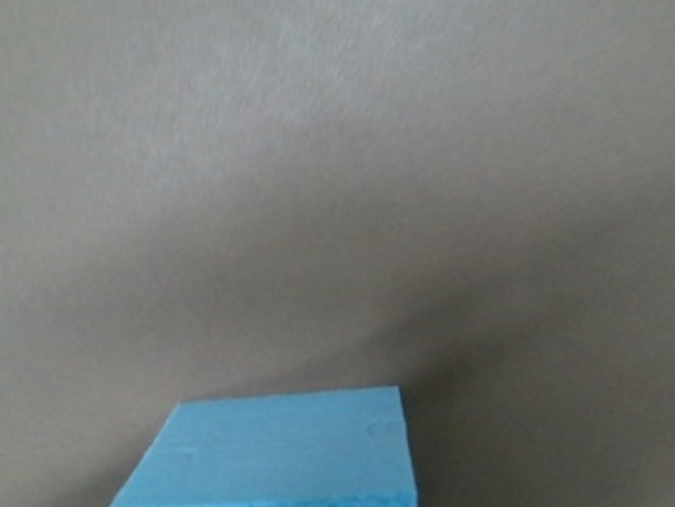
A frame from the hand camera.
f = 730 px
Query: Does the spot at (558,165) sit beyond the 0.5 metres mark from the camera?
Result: no
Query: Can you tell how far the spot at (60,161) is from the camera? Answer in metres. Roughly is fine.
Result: 0.18 metres
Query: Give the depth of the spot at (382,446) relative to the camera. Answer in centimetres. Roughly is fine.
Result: 15 centimetres
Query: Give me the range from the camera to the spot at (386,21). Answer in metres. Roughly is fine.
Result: 0.18 metres
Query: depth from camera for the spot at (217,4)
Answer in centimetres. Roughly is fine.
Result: 18 centimetres
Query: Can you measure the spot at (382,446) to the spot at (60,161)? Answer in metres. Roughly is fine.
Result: 0.11 metres
